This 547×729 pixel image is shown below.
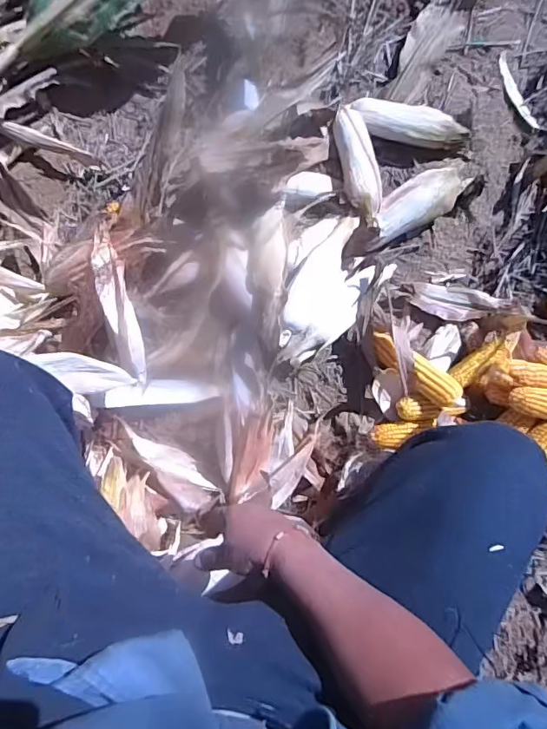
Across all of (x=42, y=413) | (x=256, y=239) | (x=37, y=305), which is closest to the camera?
(x=42, y=413)

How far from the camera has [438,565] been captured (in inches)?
16.10

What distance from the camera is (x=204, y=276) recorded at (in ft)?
2.58

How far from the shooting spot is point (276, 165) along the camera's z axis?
2.495 ft

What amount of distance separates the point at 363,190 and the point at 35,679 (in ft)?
2.53

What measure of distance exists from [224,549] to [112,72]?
772mm

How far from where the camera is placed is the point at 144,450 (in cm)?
74.6

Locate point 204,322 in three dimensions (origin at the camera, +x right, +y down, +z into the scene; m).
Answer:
(-0.114, -0.069, 0.805)

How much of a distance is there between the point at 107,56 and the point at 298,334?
1.806ft

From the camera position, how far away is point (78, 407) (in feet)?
2.30

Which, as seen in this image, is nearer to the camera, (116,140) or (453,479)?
(453,479)

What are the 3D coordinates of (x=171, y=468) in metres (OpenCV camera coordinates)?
(-0.159, 0.161, 0.759)

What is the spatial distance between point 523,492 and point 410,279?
0.53m

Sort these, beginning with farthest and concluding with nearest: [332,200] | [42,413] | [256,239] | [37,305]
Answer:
[332,200] → [256,239] → [37,305] → [42,413]

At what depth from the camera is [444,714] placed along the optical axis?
28.7 centimetres

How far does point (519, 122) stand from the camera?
3.072 ft

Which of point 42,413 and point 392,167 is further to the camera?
point 392,167

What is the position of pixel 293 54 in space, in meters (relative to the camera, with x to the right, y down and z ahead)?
(0.037, -0.564, 0.887)

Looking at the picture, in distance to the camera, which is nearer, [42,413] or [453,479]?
[42,413]

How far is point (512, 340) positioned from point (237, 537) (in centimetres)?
58.8

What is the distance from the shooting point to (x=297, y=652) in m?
0.40

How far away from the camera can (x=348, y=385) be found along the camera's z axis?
86.8 cm

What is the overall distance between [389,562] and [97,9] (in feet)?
2.63
